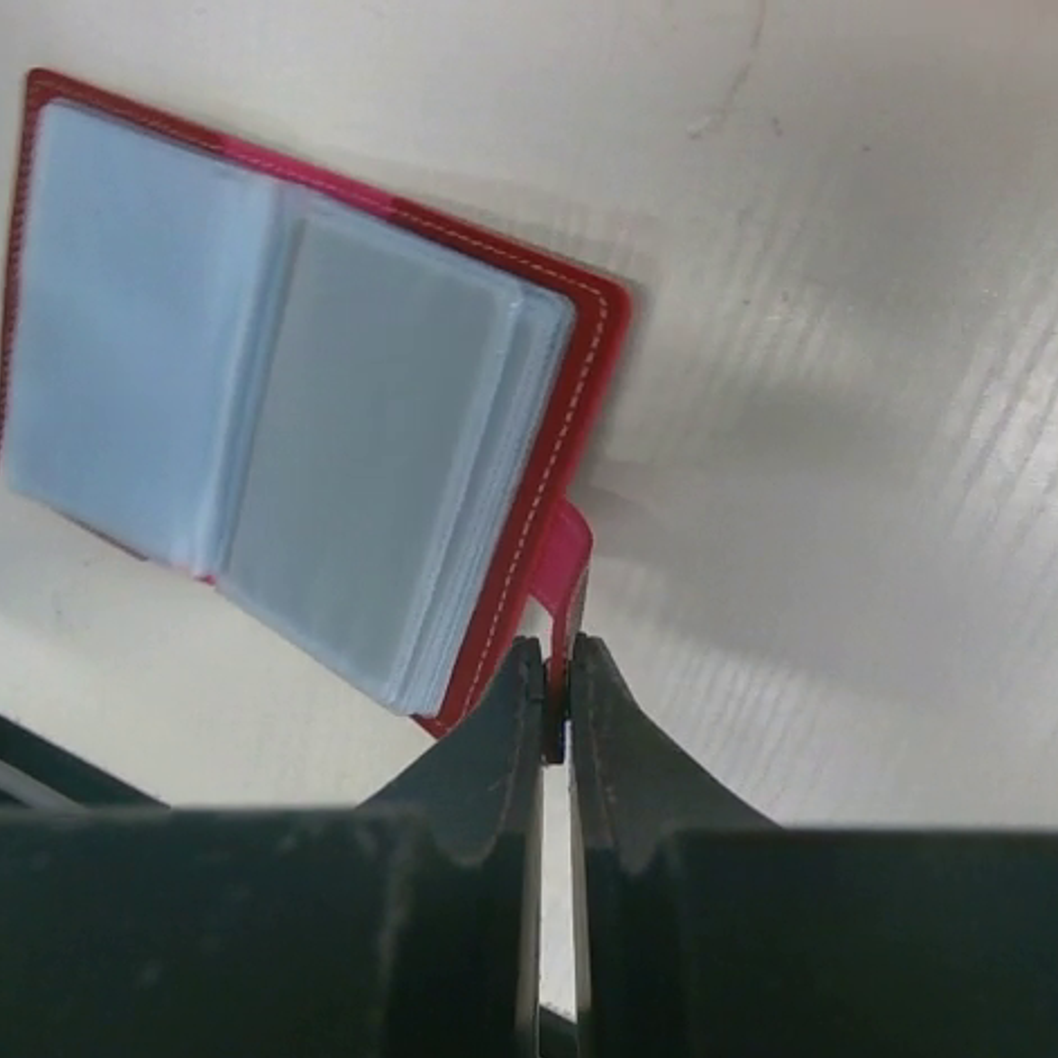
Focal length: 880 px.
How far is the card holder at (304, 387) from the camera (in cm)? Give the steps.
Physical span ≈ 9.8 cm
Edge pixels: (192, 571), (345, 180)
Apparent span = √((345 - 192)² + (571 - 180)²) = 420 px
Distance from the camera = focal length · physical span / apparent span = 880 · 9.8 / 420 = 20.5 cm
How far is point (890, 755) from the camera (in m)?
0.18
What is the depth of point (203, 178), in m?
0.19
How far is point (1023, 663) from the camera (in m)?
0.17
